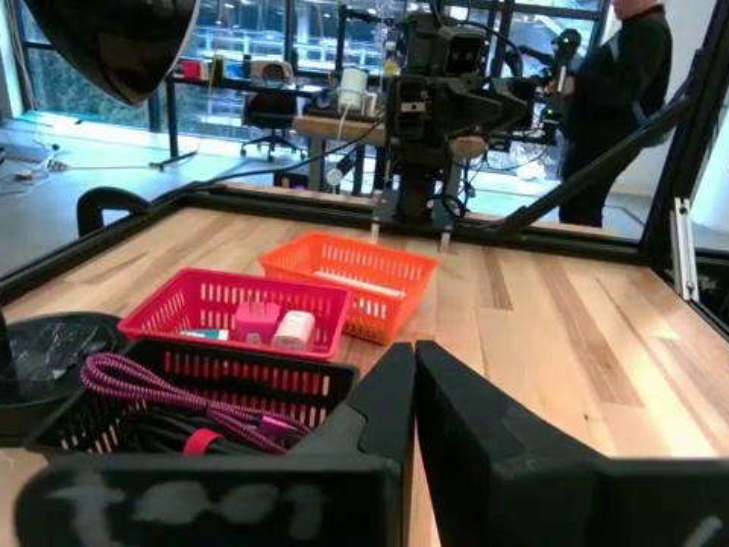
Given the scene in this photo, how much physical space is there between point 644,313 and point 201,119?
4382mm

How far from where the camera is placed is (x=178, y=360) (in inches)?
13.30

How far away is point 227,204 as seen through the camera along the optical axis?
0.80 meters

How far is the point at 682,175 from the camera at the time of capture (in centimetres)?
67.9

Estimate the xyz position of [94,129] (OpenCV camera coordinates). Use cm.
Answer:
(-249.7, -132.9, 458.4)

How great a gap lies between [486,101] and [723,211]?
415.7 centimetres

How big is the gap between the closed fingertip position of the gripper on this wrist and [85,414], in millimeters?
249

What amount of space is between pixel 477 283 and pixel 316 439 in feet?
1.88

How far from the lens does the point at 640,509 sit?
35 mm

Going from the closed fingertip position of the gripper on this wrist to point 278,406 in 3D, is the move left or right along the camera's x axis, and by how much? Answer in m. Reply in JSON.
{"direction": "left", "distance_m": 0.071}

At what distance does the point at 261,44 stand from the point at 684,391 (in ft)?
14.05

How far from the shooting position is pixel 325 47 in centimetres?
403.5

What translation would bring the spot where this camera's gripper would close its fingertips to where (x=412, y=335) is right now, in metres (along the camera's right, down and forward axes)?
(0.035, 0.040, 0.372)

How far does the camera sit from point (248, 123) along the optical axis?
13.758 feet

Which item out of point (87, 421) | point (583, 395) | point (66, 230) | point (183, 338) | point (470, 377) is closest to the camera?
point (470, 377)

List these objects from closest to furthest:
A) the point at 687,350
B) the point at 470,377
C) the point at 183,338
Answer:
1. the point at 470,377
2. the point at 183,338
3. the point at 687,350

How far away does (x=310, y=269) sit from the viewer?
58.4 cm

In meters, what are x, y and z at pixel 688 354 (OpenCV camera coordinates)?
(0.331, 0.083, 0.490)

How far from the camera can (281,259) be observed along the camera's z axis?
1.725ft

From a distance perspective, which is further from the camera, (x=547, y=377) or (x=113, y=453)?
(x=547, y=377)

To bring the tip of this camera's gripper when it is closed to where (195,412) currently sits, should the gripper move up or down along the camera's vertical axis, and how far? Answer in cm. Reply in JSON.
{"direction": "down", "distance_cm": 6.6}

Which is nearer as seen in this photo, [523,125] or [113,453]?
[113,453]

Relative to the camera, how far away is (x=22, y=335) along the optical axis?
36.6 cm

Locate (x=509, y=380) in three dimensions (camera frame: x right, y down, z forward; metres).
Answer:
(0.126, 0.093, 0.422)

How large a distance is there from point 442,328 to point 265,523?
0.47 meters

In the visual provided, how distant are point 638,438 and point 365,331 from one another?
0.24 meters

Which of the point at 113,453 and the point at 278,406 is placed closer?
the point at 113,453
